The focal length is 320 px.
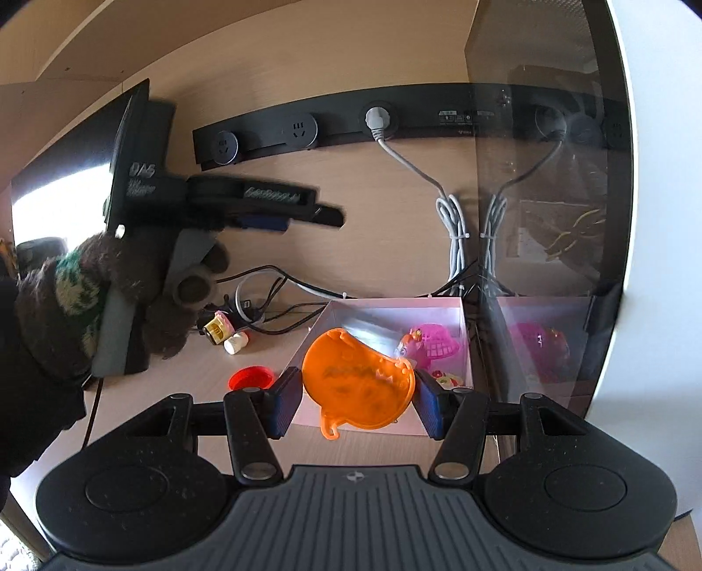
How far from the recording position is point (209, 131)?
0.500 metres

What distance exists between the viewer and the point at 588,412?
9.7 cm

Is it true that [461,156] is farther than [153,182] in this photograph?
Yes

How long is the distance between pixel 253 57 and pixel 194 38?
0.162m

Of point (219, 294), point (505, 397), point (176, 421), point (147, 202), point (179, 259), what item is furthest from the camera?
point (219, 294)

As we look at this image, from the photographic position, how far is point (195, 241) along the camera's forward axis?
18.4cm

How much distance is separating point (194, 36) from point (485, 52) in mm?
541

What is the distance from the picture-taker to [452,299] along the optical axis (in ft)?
1.424

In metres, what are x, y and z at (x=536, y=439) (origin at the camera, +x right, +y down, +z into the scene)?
(0.043, 0.033, 0.062)

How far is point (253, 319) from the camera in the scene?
569 millimetres

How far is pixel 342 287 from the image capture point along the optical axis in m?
0.573

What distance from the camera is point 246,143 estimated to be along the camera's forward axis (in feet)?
1.613

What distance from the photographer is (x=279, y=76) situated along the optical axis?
448 millimetres

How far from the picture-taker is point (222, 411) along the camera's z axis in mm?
84

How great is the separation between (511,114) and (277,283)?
0.486 meters

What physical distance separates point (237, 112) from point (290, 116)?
11.6 cm

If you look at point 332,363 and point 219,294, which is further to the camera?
point 219,294

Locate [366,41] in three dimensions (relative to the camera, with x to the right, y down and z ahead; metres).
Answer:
(0.023, -0.392, 0.395)

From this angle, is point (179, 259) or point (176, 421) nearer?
point (176, 421)

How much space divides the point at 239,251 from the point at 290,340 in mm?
209

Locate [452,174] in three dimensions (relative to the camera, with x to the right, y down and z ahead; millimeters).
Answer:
(150, -182, 453)

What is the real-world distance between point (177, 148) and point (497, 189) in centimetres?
58.3

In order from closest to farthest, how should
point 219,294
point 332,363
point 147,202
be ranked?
point 332,363 < point 147,202 < point 219,294
